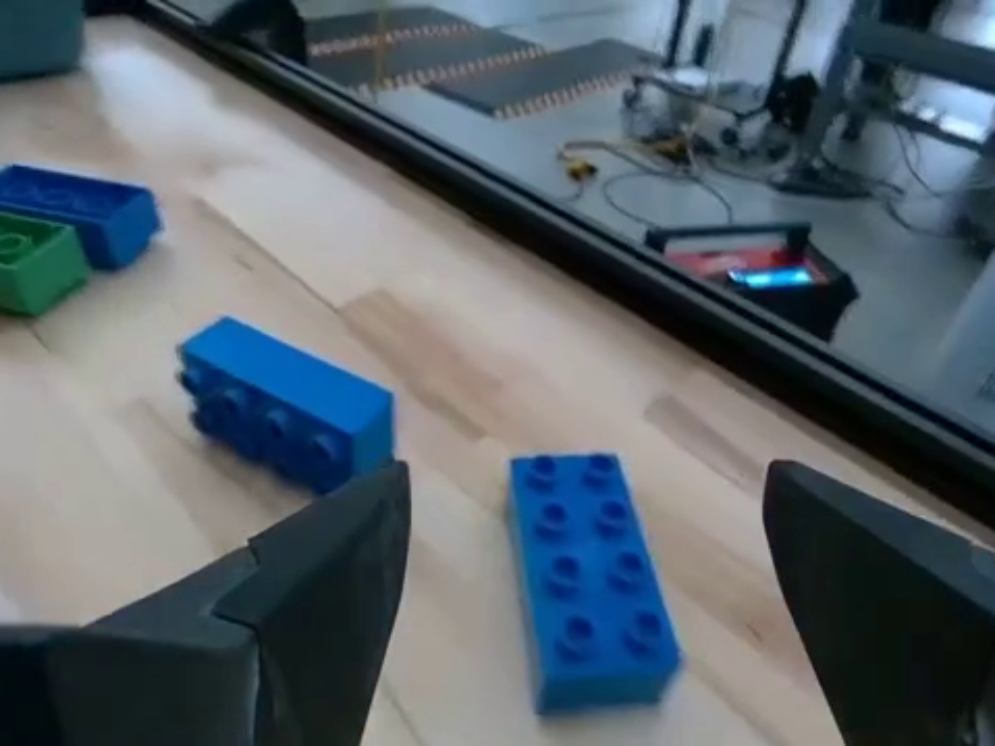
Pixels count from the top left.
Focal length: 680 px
If this picture were rotated 180 degrees, would the blue block located at (605, 653) end up to the right or left of the blue brick located at (296, 414)?
Answer:
Left
Keeping the blue block located at (605, 653) visible while masking the blue brick located at (296, 414), from which side of the image should a card slide in: right or left?
Answer:
Left
If the screen darkens row by row starting at the top, which of the blue brick located at (296, 414) or the blue block located at (605, 653) goes dark first?
Answer:
The blue brick
